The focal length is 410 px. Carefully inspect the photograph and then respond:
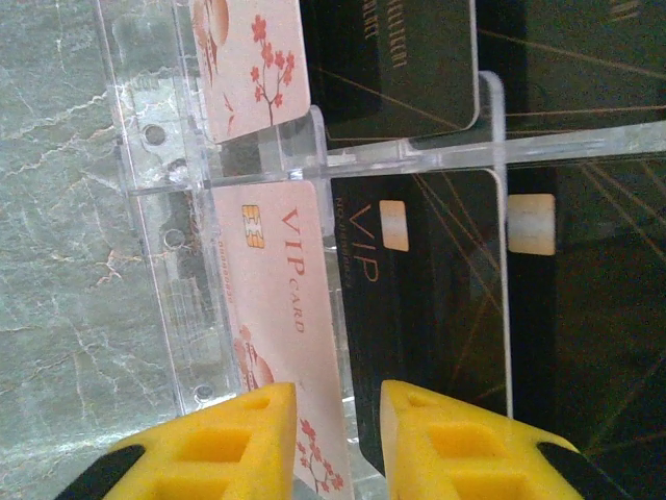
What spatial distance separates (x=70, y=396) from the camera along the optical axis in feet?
0.495

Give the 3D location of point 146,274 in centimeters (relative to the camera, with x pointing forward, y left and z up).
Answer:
(14.9, 7.0, -1.0)

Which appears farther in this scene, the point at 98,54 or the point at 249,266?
the point at 98,54

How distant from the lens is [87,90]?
0.441 feet

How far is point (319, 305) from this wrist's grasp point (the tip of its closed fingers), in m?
0.024

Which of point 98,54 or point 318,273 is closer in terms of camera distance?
point 318,273

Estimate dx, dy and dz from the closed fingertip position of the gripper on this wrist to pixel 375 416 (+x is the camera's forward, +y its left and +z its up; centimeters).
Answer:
(1.2, -1.0, -0.9)

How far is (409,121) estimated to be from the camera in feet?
0.239

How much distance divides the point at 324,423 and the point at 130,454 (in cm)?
4.6

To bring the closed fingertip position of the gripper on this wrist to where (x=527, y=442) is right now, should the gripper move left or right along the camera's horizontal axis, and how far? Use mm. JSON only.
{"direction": "right", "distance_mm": 30}

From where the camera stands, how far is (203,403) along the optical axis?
162mm

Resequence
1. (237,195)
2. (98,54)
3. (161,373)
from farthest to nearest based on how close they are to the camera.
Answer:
1. (161,373)
2. (98,54)
3. (237,195)

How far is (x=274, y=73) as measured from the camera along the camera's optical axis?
0.277 feet

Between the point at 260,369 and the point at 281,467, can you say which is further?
the point at 260,369

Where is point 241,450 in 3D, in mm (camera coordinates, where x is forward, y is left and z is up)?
(71, 17, -36)

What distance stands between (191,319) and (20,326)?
58 millimetres

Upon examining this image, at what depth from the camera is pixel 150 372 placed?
156 mm

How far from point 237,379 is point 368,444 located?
0.071 m

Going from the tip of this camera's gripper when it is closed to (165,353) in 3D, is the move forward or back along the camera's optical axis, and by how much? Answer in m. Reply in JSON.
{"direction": "forward", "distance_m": 0.062}

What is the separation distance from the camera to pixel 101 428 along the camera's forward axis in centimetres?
15.5

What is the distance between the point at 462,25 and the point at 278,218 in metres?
0.053

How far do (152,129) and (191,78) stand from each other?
2.2 cm

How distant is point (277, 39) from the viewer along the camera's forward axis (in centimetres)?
8.1

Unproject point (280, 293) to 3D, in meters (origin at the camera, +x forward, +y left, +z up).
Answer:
(0.100, 0.014, -0.011)

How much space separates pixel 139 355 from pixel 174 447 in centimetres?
10.2

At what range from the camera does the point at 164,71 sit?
0.138 metres

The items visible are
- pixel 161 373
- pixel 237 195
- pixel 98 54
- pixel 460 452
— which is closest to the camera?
pixel 460 452
